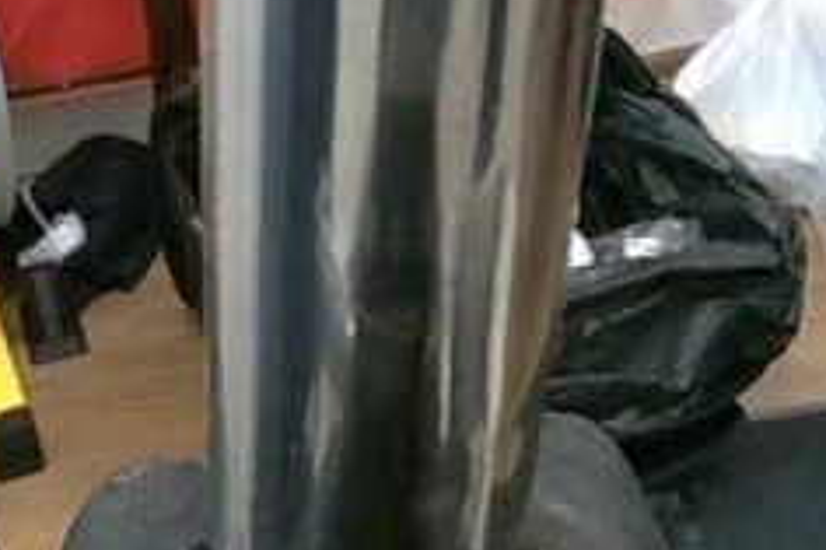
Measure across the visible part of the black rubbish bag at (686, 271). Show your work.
True size ≈ 30.9 cm
Endpoints: (653, 475), (709, 133)
Size in pixels = sqrt((709 - 653)^2 + (475 - 133)^2) = 347 px
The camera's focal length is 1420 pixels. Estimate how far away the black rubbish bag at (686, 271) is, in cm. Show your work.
Depth = focal length * true size / size in pixels = 1420 * 30.9 / 347 = 126.4 cm
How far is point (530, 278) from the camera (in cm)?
6.4
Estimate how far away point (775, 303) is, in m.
1.166
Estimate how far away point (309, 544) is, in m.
0.068
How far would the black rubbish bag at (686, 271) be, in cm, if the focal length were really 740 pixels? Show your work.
Depth = focal length * true size / size in pixels = 740 * 30.9 / 347 = 65.9 cm
